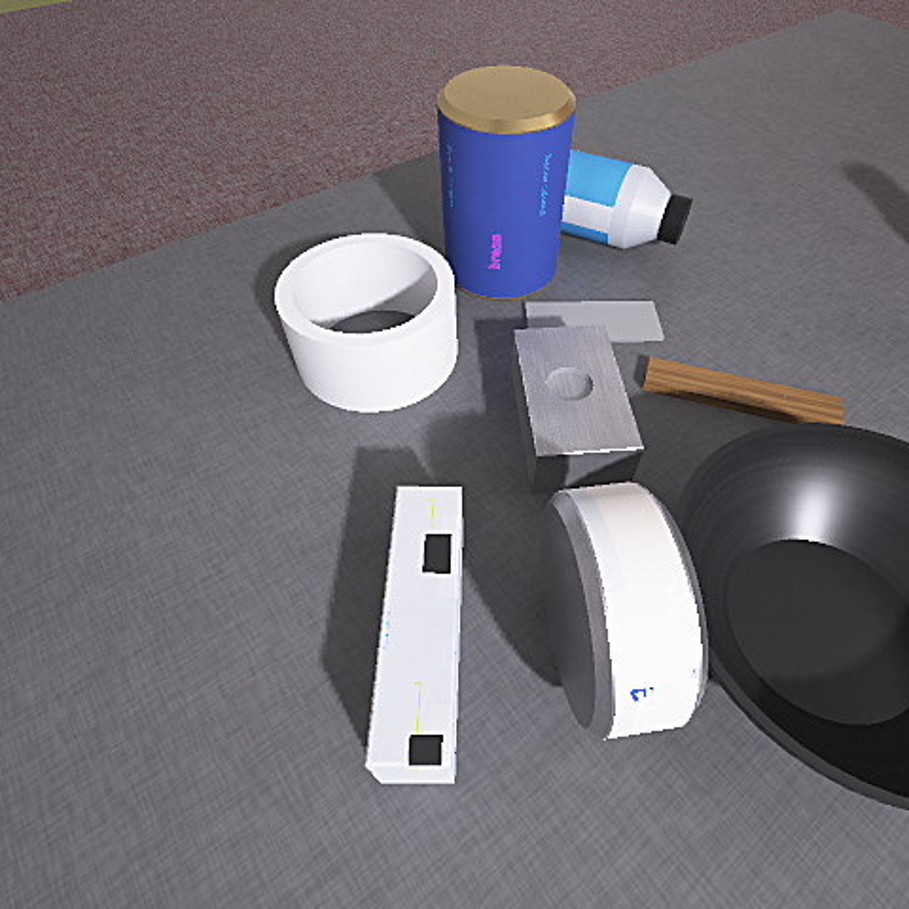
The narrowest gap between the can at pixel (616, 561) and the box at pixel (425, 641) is 32 millimeters.
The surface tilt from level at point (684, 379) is 1°.
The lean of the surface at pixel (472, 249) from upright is 0°.
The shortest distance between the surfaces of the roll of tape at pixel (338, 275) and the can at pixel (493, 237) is 26 millimeters.
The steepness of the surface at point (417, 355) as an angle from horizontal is 90°.
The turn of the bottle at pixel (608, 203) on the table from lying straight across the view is 28°.
